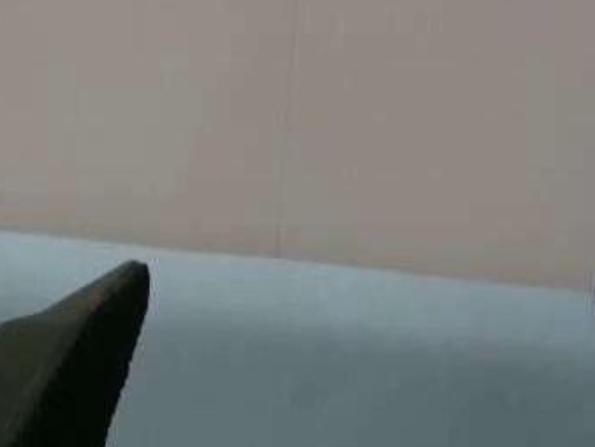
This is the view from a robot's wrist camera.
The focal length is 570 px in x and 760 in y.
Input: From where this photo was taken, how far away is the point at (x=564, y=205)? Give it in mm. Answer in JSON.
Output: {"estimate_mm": 671}
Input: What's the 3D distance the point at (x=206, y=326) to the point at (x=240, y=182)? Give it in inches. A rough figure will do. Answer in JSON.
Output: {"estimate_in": 6}
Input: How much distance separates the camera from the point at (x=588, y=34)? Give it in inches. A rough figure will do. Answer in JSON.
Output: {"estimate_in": 25}
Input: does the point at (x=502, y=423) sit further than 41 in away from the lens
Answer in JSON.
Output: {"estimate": false}
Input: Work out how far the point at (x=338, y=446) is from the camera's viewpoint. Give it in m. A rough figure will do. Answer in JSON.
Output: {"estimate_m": 0.56}
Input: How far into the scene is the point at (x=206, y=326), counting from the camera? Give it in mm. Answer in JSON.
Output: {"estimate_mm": 541}
